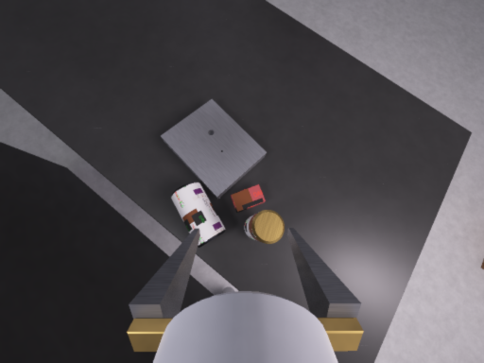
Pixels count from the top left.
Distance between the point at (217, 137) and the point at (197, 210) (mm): 181
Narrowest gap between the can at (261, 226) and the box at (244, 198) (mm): 19
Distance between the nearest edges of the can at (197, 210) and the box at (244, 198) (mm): 40
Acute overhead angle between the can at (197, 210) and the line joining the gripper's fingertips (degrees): 59
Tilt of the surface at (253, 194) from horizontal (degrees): 0
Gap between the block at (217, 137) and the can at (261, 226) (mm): 80
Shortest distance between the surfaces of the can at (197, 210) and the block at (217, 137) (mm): 7
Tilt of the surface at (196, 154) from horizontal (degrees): 0
